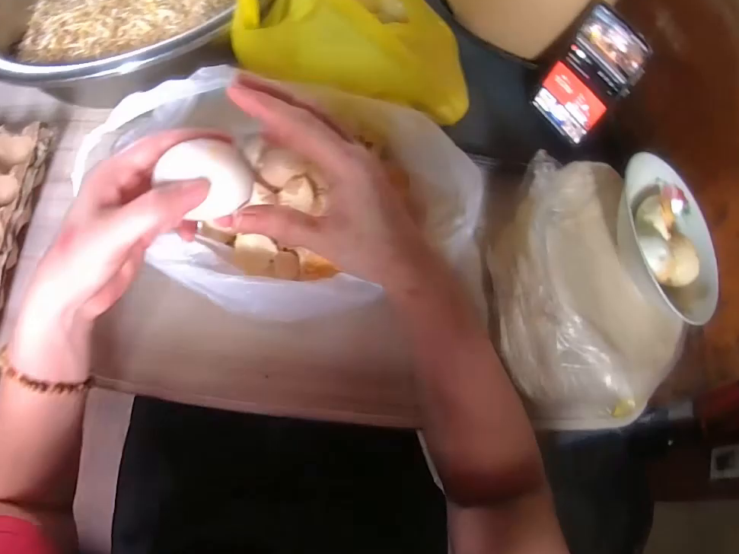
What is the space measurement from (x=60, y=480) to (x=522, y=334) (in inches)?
14.61

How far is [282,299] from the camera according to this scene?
34.8 centimetres

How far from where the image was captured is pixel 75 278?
213 mm

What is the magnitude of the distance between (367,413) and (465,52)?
410 millimetres

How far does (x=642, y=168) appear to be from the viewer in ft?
1.136

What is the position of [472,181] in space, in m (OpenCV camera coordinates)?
(0.088, -0.075, 0.374)

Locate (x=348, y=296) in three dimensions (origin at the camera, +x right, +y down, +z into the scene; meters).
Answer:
(-0.016, 0.014, 0.349)

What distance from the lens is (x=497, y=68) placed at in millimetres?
518

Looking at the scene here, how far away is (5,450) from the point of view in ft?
0.762

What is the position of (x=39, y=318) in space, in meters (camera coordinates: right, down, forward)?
(-0.185, 0.027, 0.217)

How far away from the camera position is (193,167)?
23.1 cm

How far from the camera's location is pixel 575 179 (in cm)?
37.9

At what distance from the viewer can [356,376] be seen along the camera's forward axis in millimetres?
358

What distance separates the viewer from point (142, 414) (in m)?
0.538

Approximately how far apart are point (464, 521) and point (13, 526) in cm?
32.5
